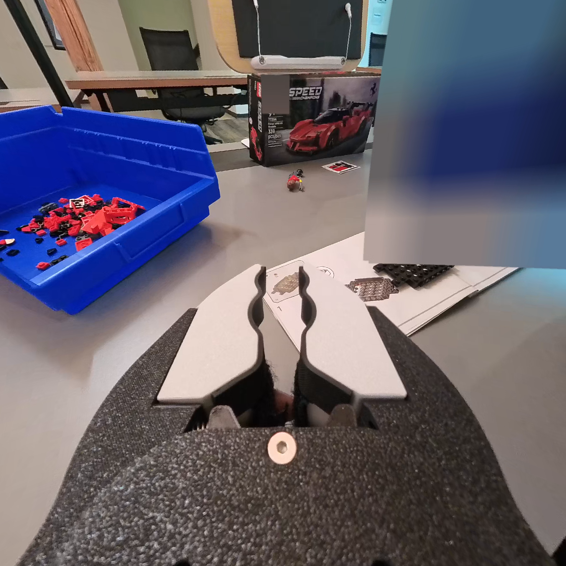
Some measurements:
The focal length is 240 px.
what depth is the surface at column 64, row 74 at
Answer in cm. 366.9
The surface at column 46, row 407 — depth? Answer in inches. 6.1
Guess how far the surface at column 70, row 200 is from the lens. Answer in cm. 32.7
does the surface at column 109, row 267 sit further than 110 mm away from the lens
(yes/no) yes
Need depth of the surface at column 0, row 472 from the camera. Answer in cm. 13.2
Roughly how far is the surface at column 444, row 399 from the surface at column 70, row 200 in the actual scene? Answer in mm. 450
